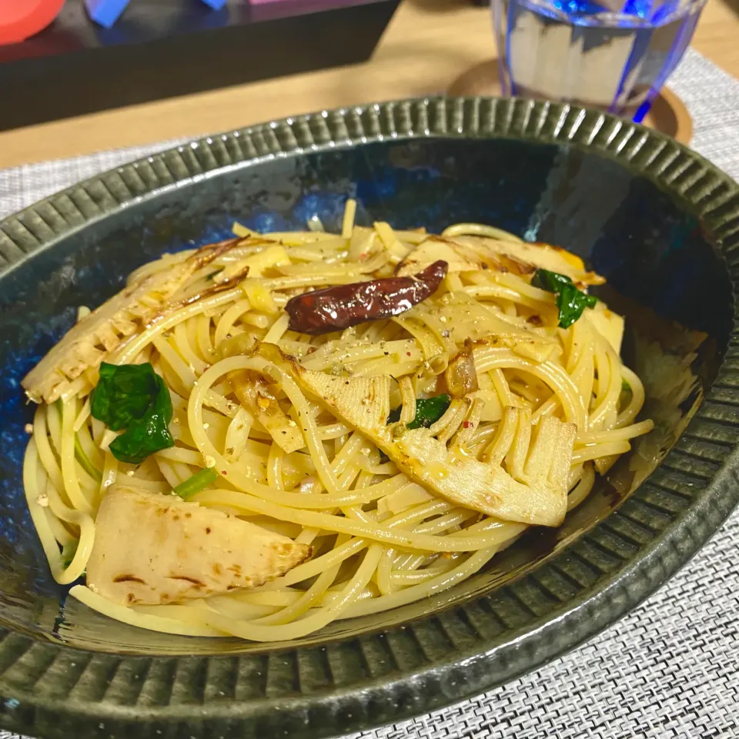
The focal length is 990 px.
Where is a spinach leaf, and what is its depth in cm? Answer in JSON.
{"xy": [134, 410], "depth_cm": 26.5}
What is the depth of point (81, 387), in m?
0.277
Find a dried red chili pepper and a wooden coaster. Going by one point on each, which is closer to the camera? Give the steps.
Dried red chili pepper: at (362, 302), depth ≈ 27.2 cm
Wooden coaster: at (658, 115), depth ≈ 38.5 cm
Depths: 27.2 < 38.5
Closer to the camera: dried red chili pepper
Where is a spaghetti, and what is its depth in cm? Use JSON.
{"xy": [319, 423], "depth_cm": 26.7}
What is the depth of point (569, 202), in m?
0.314
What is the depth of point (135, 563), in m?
0.244
